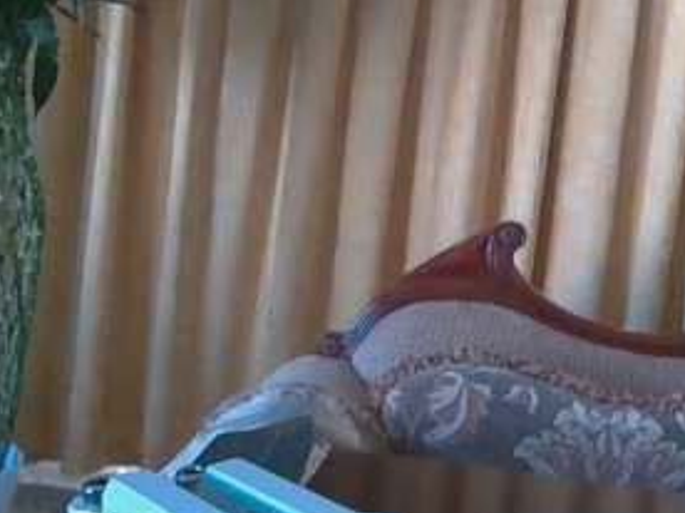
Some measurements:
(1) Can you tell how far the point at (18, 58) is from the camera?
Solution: The estimated depth of the point at (18, 58) from the camera is 1.93 meters.
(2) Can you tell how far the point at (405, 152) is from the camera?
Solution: The estimated depth of the point at (405, 152) from the camera is 2.45 meters.
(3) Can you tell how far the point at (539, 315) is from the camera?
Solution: The estimated depth of the point at (539, 315) from the camera is 1.87 meters.
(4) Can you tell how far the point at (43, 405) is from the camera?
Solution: The estimated depth of the point at (43, 405) from the camera is 2.66 meters.
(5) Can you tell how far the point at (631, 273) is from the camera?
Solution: The estimated depth of the point at (631, 273) from the camera is 2.37 meters.
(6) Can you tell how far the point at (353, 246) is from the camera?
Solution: The estimated depth of the point at (353, 246) from the camera is 2.51 meters.
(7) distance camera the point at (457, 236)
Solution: In this image, the depth of the point at (457, 236) is roughly 2.42 meters.
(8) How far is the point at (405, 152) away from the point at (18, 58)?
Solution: From the point at (405, 152) to the point at (18, 58) it is 0.93 meters.
